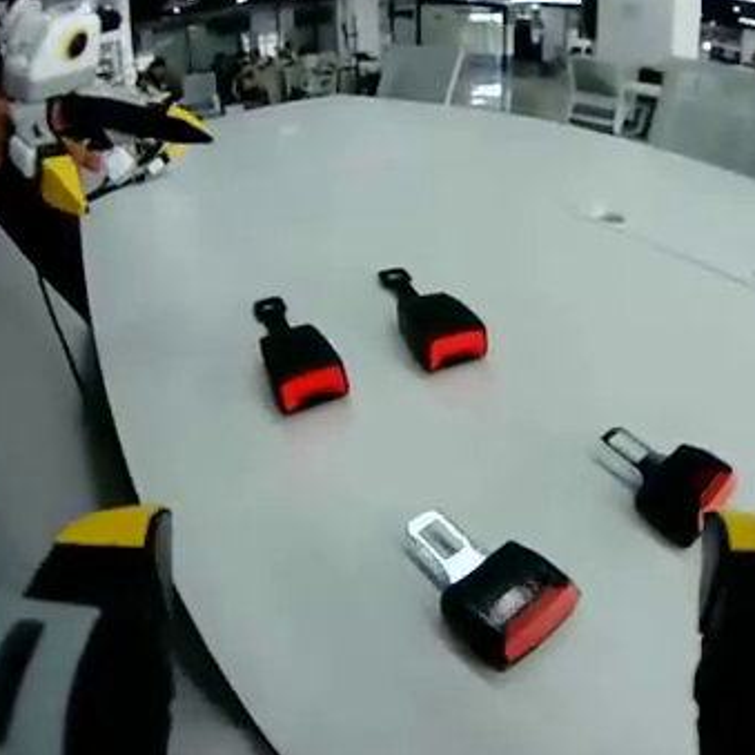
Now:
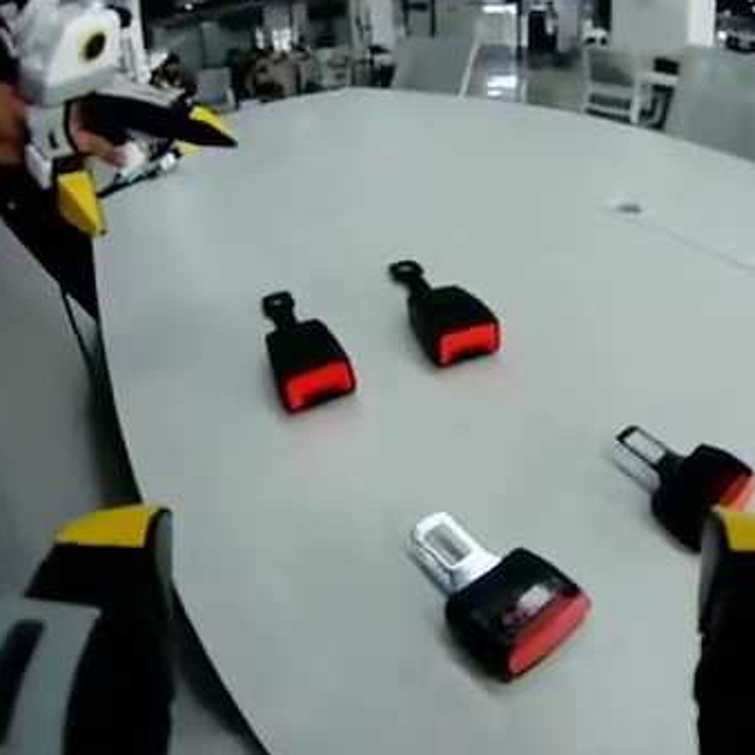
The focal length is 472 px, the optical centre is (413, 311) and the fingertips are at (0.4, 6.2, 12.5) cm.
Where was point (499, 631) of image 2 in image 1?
[494, 621]
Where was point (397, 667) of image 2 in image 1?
[395, 660]
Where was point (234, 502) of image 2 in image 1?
[232, 502]
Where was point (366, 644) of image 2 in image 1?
[365, 638]
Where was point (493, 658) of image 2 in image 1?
[488, 647]
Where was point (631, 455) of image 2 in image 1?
[615, 455]
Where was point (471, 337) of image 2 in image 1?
[459, 342]
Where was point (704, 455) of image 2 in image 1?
[685, 454]
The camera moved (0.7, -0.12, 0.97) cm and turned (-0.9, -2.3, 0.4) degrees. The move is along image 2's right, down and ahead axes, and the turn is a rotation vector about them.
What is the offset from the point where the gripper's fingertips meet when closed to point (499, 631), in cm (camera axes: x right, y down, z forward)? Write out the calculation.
Same point in image 1: (494, 621)
Lens distortion: too large to triangulate
Depth ≈ 15.3 cm
Right of the camera ≈ 3.4 cm
Down from the camera ≈ 12.6 cm
Offset = (right, down, depth) − fingertips = (3.4, 12.6, 15.3) − (0.4, 6.2, 12.5) = (3.0, 6.4, 2.8) cm
Between the fingers? no
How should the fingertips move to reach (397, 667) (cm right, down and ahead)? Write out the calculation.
Same point in image 1: (395, 660)
Lens distortion: noticeable, but triangulation still works here
With the camera's turn undone = (395, 660) rotated by (0.9, 2.3, -0.4) degrees = (416, 649)
Shift in x = 416 − 397 = 19 px
Pixels from centre = 416 − 413 = 3 px
Depth = (focal length × move right − pixels from centre × move ahead) / shift = (472 × 0.7 − 3 × 0.97) / 19 = (330.4 − 2.91) / 19 = 327.49 / 19 = 17.2 cm
Right of the camera ≈ -0.8 cm
Down from the camera ≈ 16.4 cm
Offset = (right, down, depth) − fingertips = (-0.8, 16.4, 17.2) − (0.4, 6.2, 12.5) = (-1.2, 10.2, 4.7) cm
Between the fingers? no
